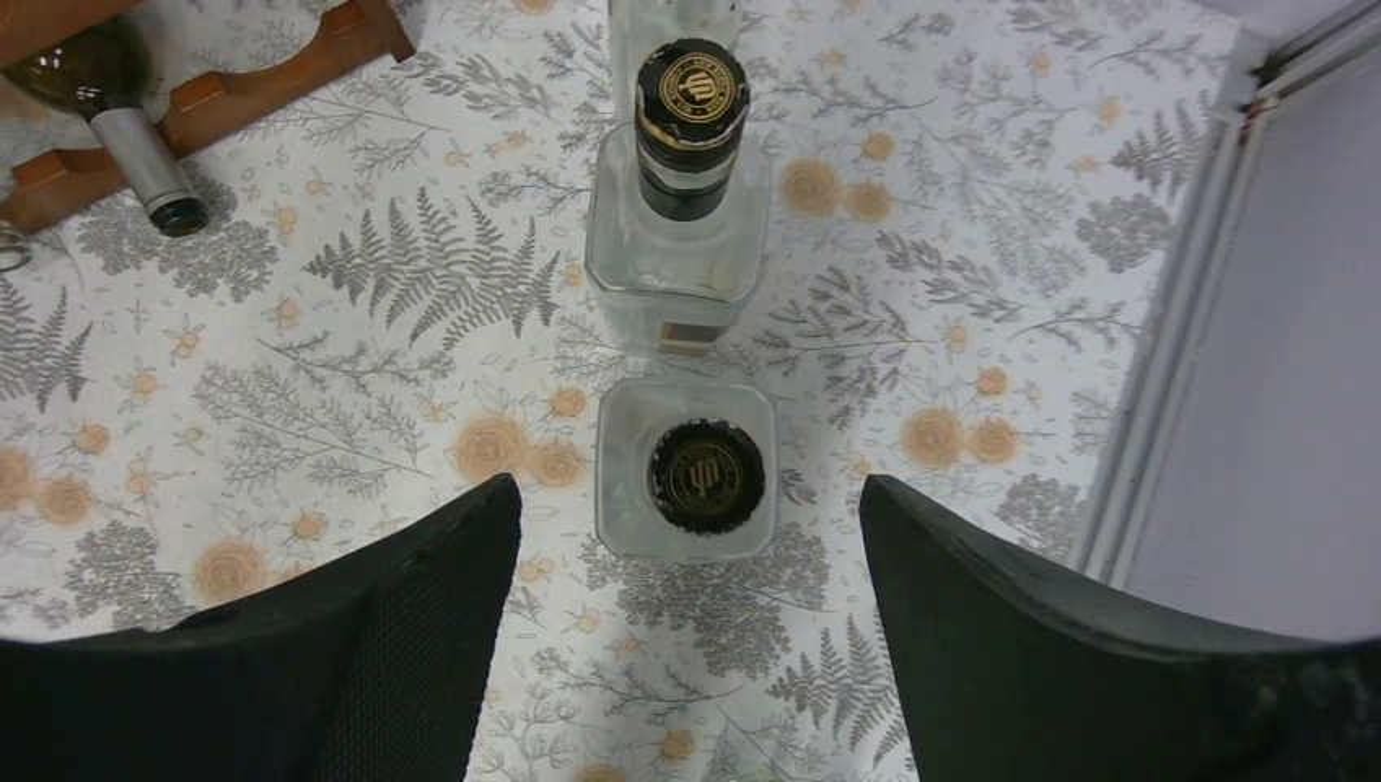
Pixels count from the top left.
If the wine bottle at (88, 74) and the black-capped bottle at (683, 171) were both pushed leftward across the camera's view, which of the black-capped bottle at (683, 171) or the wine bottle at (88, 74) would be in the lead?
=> the wine bottle
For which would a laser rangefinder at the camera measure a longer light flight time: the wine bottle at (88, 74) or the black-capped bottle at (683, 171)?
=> the wine bottle
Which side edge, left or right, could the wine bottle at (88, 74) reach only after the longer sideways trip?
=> right
